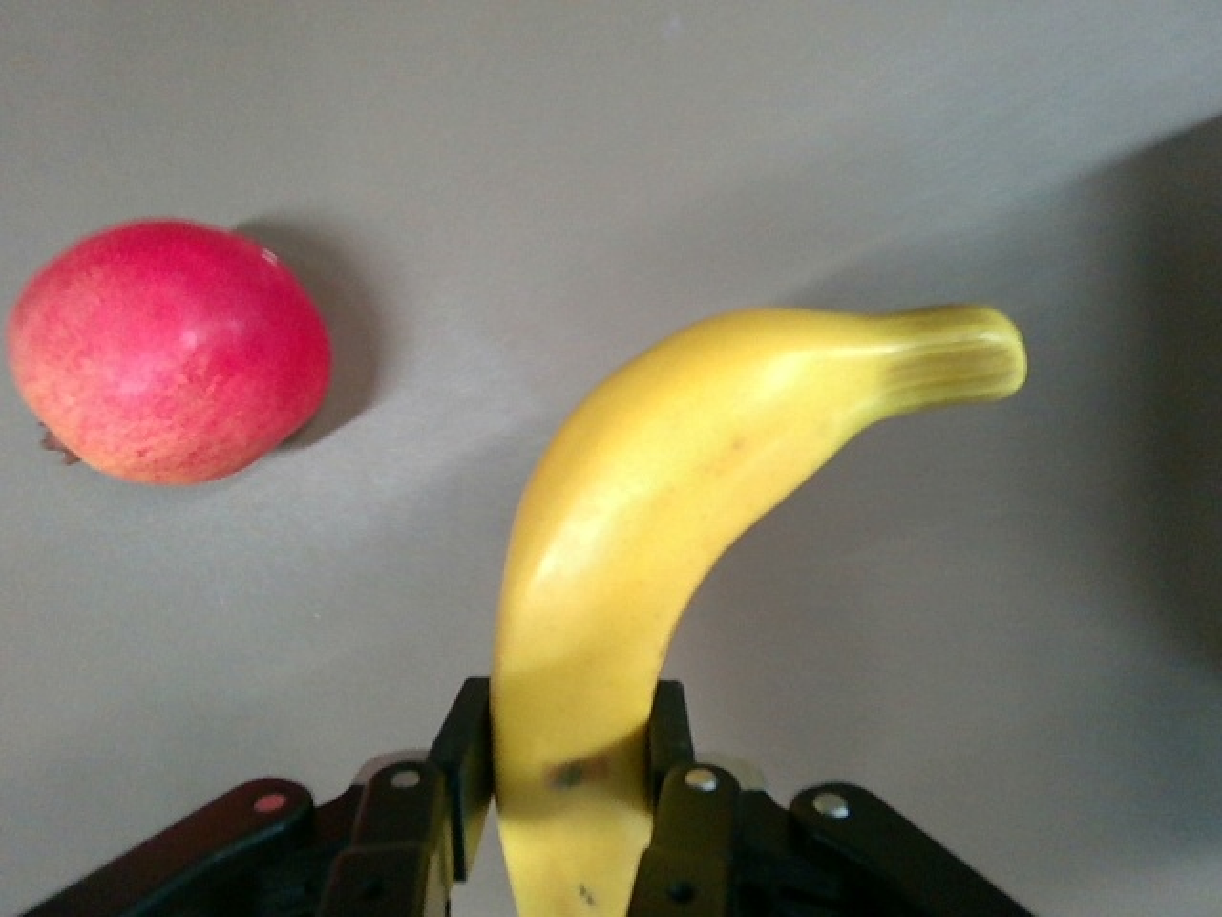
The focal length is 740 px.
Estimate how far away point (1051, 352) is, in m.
0.242
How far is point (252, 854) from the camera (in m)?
0.100
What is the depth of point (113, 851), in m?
0.288
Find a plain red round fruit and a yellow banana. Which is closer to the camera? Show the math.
Plain red round fruit: at (168, 350), depth ≈ 18.4 cm
Yellow banana: at (716, 449), depth ≈ 12.4 cm
Comparison: 12.4 < 18.4
Answer: yellow banana
